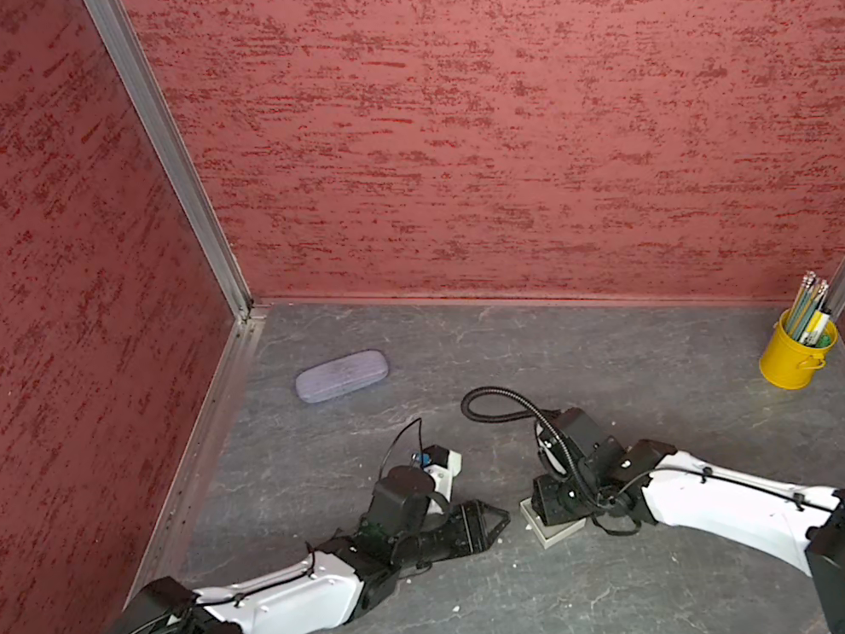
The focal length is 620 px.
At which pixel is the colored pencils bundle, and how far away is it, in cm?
(808, 323), 105.2 cm
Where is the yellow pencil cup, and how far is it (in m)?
(784, 362), 1.055 m
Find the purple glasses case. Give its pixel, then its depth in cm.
(337, 375), 107.8 cm
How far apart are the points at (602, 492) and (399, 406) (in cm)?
51.1
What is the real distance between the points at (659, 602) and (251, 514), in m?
0.623
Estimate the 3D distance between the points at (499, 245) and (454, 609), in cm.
63.3
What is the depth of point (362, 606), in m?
0.650
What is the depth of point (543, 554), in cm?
91.1
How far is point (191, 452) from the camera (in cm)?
106.8
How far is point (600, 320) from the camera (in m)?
1.213
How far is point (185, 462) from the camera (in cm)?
106.3
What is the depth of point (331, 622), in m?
0.609
